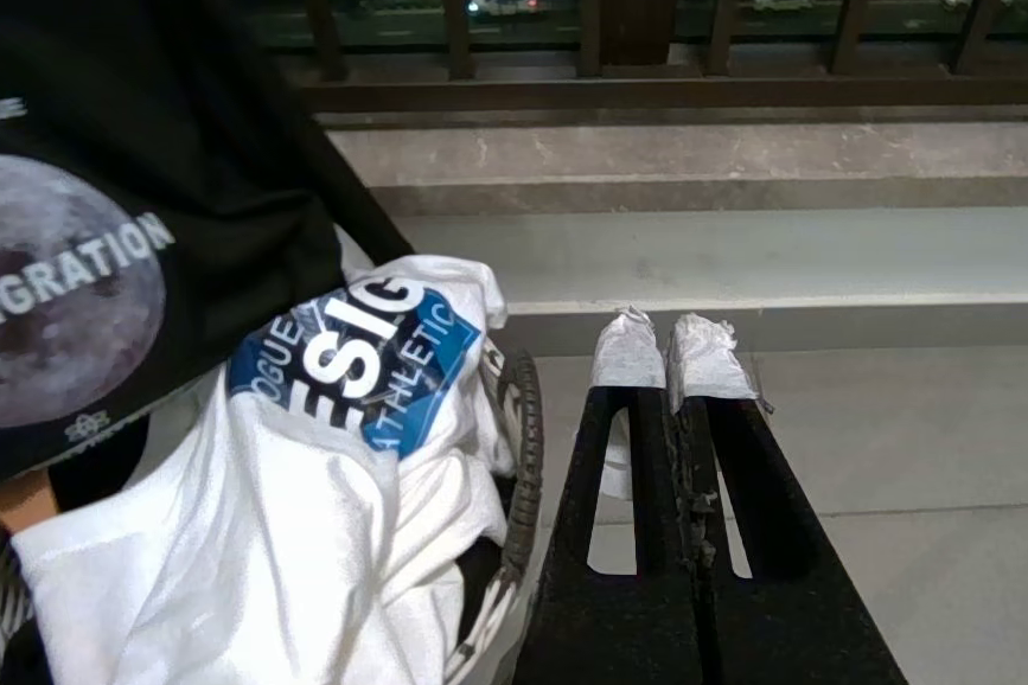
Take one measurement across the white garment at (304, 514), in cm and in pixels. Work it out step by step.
Real span ≈ 24.2 cm
Endpoints: (71, 512), (503, 516)
Span in pixels = √((503 - 71)² + (516 - 512)²) = 432 px
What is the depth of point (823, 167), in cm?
78.6
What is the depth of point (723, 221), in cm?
85.5
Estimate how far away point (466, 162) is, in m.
0.79
